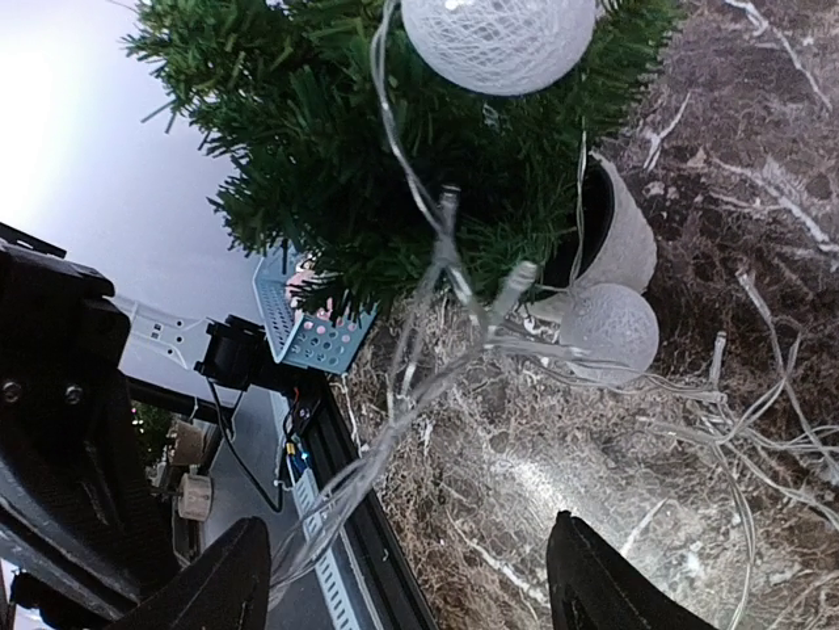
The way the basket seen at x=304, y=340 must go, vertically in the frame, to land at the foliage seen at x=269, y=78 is up.
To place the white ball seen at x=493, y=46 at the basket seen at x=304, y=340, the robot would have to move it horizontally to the left in the image.
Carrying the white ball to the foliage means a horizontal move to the left in the frame.
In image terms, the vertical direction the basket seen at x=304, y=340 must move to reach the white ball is up.
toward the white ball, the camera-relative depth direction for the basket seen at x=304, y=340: closer
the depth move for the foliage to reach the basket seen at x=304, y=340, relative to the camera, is farther
